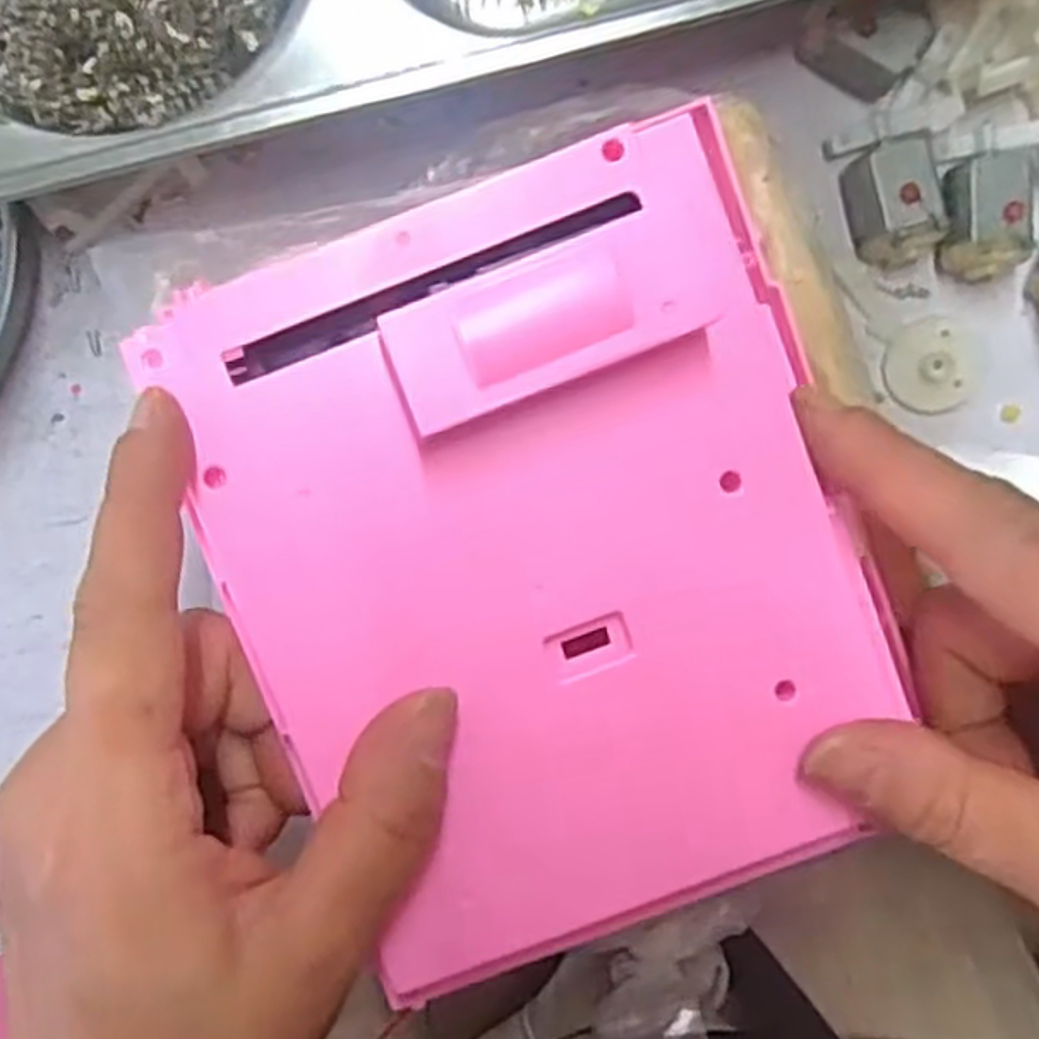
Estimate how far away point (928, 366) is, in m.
0.269
